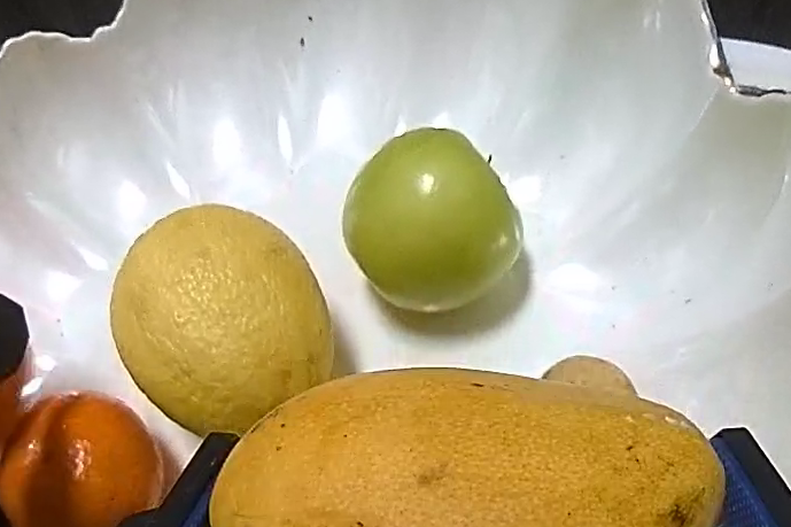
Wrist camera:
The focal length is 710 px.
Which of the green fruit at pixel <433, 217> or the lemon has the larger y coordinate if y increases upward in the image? the green fruit
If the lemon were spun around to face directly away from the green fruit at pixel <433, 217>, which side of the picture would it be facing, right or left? left
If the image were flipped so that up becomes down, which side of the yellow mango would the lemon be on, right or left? left
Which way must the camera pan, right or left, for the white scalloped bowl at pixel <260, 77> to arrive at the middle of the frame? left
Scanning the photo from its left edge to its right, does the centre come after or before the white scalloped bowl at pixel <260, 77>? after
